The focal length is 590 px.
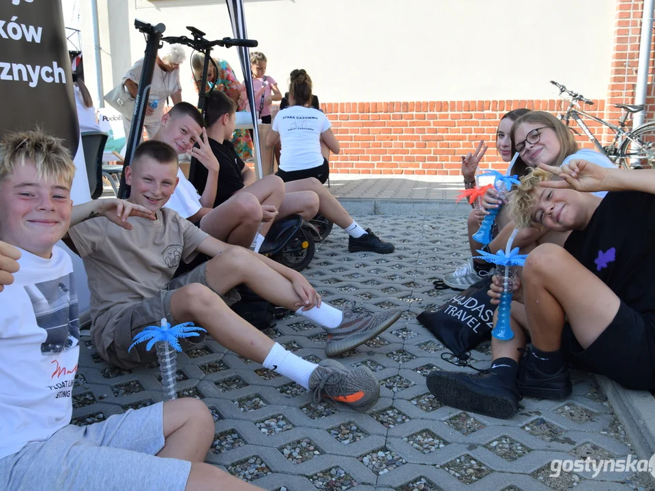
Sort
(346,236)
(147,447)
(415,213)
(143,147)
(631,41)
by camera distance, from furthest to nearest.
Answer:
(631,41), (415,213), (346,236), (143,147), (147,447)

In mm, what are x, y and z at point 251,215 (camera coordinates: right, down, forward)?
(-462, -184, 3578)

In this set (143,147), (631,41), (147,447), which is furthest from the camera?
(631,41)

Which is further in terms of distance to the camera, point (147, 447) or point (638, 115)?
point (638, 115)

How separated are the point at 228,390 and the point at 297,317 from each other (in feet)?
3.38

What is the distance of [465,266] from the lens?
4245mm

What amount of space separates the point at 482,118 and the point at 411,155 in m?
1.30

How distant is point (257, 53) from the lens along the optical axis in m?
8.31

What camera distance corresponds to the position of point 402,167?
10.2 metres

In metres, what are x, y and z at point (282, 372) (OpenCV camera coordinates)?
(-0.20, 0.55, 2.58)

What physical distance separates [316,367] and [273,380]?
1.23 feet

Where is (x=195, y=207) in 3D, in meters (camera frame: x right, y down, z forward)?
(-0.86, -0.25, 3.82)

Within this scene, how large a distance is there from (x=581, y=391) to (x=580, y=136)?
7.64m

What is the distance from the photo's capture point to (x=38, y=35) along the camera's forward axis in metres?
2.81

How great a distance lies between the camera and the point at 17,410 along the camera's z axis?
164cm

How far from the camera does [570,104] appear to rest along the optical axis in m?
8.98

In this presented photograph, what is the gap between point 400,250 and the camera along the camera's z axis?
5.43 m

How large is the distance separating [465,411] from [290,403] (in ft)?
2.52

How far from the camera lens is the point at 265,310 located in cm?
348

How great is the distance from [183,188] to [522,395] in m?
2.38

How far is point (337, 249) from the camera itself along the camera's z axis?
5.48 m

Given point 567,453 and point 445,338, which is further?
point 445,338

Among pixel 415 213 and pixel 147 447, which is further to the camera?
pixel 415 213
